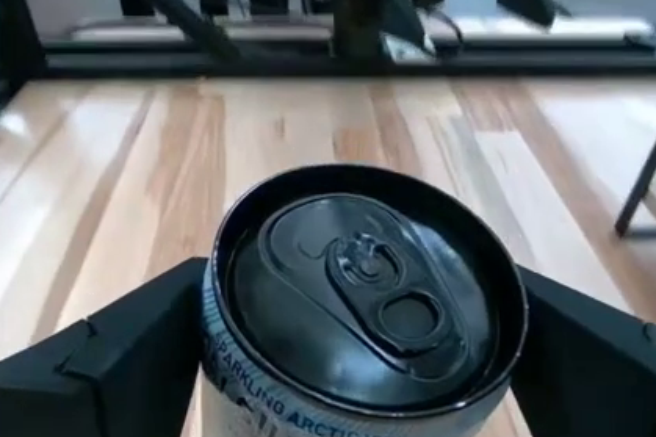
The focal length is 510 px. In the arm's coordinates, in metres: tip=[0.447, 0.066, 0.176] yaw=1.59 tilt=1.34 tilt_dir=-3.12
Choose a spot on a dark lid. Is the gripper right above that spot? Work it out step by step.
Dark lid: at (356, 303)
Going straight down, the gripper lands at: (350, 280)
Gap right in the image ≈ 0.000 m
Gap up in the image ≈ -0.019 m
Image right, in the arm's axes = (cos(yaw), sin(yaw)) = (cos(1.59), sin(1.59)) = (-0.019, 1.000)
Image up, in the arm's axes = (-sin(yaw), cos(yaw)) = (-1.000, -0.019)
Move = gap right * image right + gap up * image up = 0.000 * (-0.019, 1.000) + (-0.019) * (-1.000, -0.019) = (0.019, 0.000) m
Target = tip + move = (0.447, 0.066) + (0.019, 0.000) = (0.466, 0.066) m
Length of the move = sqrt(0.019^2 + 0.000^2) = 0.019 m
Lined up (within 0.02 m)? 0.019 < 0.02, so yes
